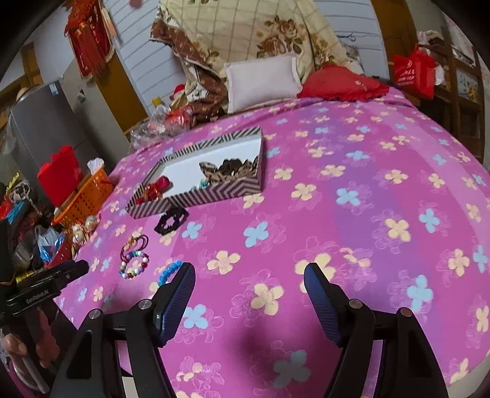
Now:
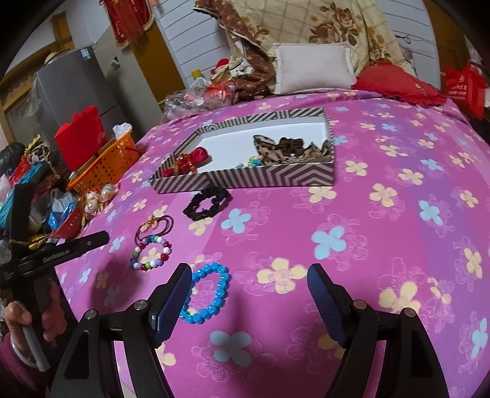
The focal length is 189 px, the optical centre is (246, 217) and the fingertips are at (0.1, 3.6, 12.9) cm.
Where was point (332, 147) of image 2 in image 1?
[258, 162]
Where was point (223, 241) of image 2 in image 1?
[184, 246]
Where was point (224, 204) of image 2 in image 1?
[183, 220]
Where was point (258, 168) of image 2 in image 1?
[203, 189]
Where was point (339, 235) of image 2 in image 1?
[263, 228]
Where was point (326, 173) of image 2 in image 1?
[253, 184]
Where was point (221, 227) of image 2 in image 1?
[182, 237]
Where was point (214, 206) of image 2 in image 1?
[176, 222]
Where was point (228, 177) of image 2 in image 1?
[184, 199]
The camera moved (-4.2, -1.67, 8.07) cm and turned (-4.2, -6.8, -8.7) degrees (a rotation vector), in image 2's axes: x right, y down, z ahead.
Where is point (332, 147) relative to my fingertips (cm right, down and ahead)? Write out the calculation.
In image 1: (258, 162)
Lens distortion: too large to triangulate
Depth ≈ 22.0 cm
Right of the camera ≈ 11.4 cm
Down from the camera ≈ -9.3 cm
From the fingertips = (right, down, depth) - fingertips = (11.4, -9.3, 22.0) - (0.1, 3.6, 12.9) = (11.3, -12.9, 9.1) cm
If I closed now, would that point be between the fingertips? no
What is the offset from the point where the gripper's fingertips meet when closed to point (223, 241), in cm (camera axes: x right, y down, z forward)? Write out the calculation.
In image 1: (184, 246)
Lens distortion: too large to triangulate
Depth ≈ 22.2 cm
Right of the camera = (x - centre x) · depth / focal length = (223 - 246) · 22.2 / 189 = -2.7 cm
Down from the camera = (y - centre y) · depth / focal length = (241 - 217) · 22.2 / 189 = 2.8 cm
From the fingertips = (right, down, depth) - fingertips = (-2.7, 2.8, 22.2) - (0.1, 3.6, 12.9) = (-2.8, -0.8, 9.3) cm
If I closed now, would that point be between the fingertips? no
